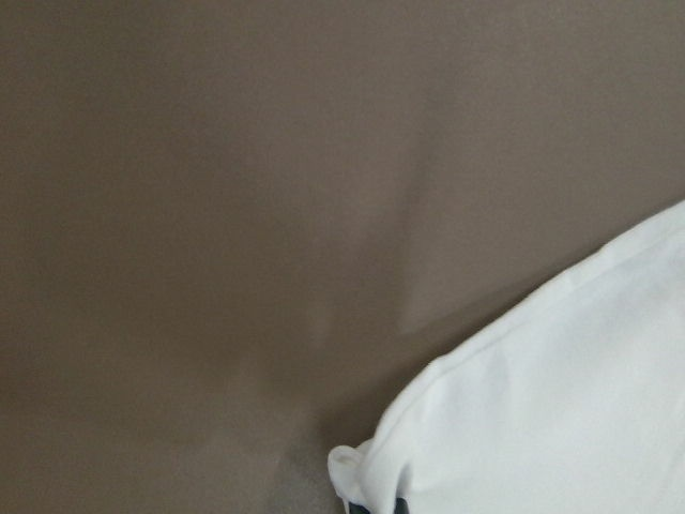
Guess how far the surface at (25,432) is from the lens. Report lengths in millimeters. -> 140 millimeters
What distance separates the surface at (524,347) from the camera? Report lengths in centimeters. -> 16.7 centimeters
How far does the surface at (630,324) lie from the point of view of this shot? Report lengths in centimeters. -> 17.7 centimeters
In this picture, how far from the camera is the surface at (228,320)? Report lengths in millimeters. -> 147 millimeters
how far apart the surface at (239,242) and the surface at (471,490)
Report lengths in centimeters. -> 11.3 centimeters
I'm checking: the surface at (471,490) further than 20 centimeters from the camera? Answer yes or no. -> No
